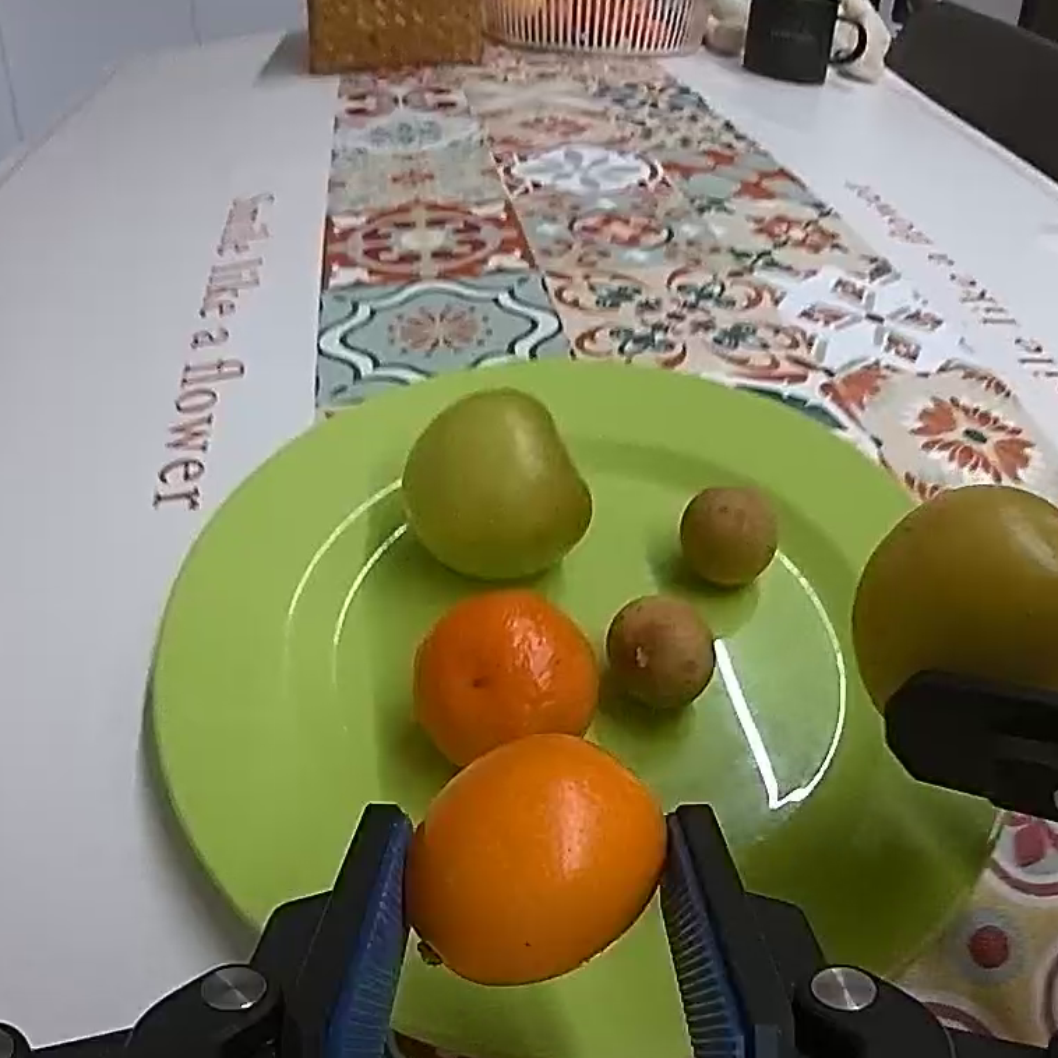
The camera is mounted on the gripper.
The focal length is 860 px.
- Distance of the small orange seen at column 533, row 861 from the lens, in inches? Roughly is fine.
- 4 in
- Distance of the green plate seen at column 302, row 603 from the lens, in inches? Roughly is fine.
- 9 in
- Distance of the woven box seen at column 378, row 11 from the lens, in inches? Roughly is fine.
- 24 in
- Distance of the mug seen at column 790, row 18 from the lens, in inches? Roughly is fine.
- 25 in
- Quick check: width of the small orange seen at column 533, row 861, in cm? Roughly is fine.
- 3 cm
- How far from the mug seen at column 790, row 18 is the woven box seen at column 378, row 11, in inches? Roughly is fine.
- 15 in
